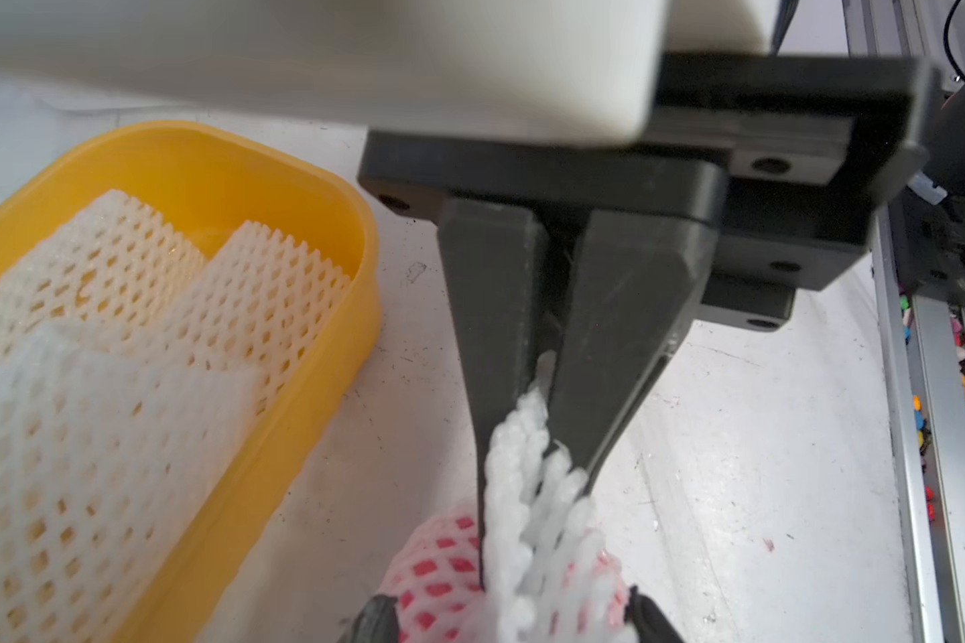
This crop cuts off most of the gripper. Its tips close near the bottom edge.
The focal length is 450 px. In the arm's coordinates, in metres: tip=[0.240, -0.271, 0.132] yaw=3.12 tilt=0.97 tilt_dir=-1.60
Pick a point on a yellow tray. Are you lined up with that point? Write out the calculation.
Yellow tray: at (212, 179)
Going straight down, the gripper lands at: (514, 626)
Error right in the picture ≈ -0.161 m
Error up in the picture ≈ 0.196 m
Picture right, in the arm's axes = (cos(yaw), sin(yaw)) = (cos(3.12), sin(3.12)) = (-1.000, 0.022)
Picture up, in the arm's axes = (-sin(yaw), cos(yaw)) = (-0.022, -1.000)
Move = error right × picture right + error up × picture up = -0.161 × (-1.000, 0.022) + 0.196 × (-0.022, -1.000) = (0.157, -0.200) m
New position = tip + move = (0.240, -0.271) + (0.157, -0.200) = (0.397, -0.471) m
Distance to move = √(0.157² + (-0.200)²) = 0.254 m
Lined up (within 0.02 m)? 0.254 ≥ 0.02, so no
